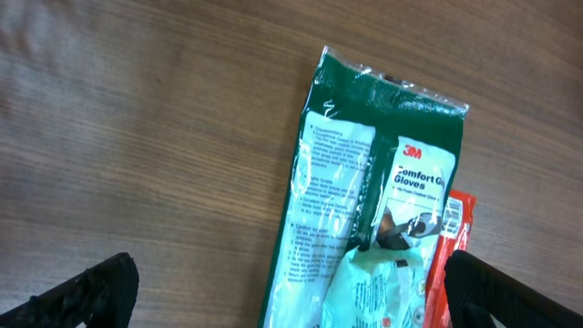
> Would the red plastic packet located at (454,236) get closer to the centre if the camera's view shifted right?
Yes
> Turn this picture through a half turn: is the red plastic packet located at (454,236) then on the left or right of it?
Left
